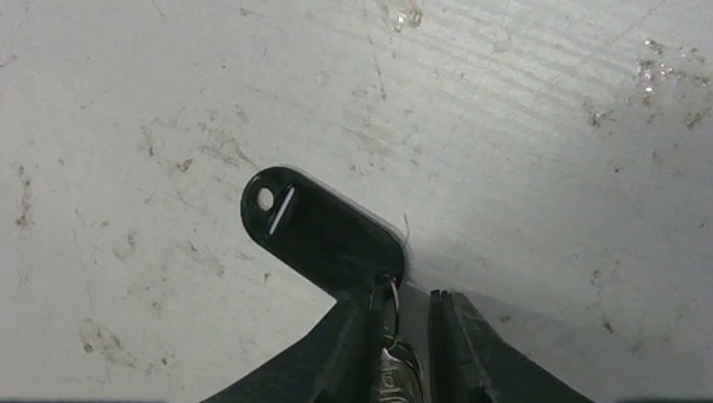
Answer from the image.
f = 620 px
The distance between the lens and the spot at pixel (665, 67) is 12.7 cm.
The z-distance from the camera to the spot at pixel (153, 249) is 18.2 cm.
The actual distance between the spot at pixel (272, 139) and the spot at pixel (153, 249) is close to 5.0 cm.
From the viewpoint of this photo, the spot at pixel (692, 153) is 12.6 cm away.
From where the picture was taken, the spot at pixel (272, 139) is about 16.4 cm away.
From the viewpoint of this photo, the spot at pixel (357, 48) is 15.3 cm away.
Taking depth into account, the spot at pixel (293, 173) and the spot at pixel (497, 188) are 5.3 cm apart.
